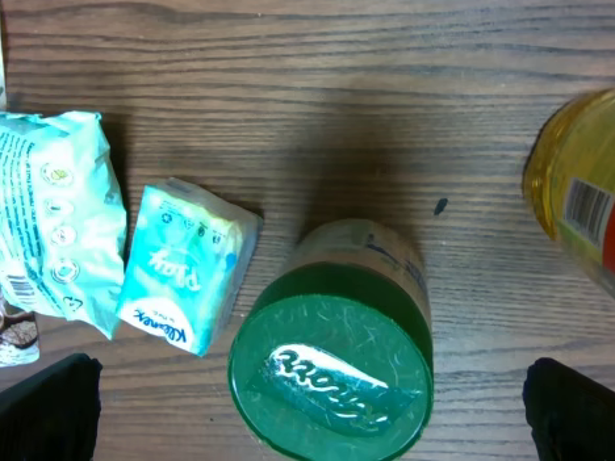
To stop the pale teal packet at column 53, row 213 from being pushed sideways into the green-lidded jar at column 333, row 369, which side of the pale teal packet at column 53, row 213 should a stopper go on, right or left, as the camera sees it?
Right
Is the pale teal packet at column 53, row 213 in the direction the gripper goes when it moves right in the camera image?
No
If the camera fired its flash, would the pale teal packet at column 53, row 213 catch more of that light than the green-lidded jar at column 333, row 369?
No
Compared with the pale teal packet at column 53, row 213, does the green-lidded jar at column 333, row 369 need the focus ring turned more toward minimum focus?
Yes
